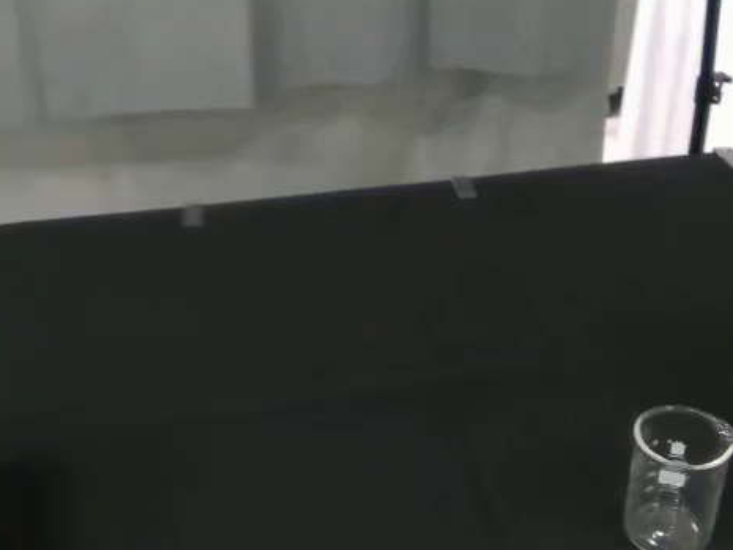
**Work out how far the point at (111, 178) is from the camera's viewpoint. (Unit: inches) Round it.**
Approximately 47 inches.

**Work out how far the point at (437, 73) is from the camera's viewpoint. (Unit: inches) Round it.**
Approximately 46 inches.

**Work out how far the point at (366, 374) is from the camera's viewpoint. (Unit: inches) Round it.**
Approximately 28 inches.

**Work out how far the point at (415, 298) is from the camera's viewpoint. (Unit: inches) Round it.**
Approximately 31 inches.

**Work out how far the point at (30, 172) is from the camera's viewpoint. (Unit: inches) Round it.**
Approximately 46 inches.

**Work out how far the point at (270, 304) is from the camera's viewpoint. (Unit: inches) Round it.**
Approximately 31 inches.

